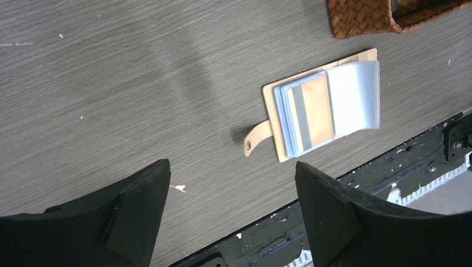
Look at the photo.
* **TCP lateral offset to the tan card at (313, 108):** Right by 9.8 centimeters
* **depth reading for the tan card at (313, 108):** 29.4 centimeters
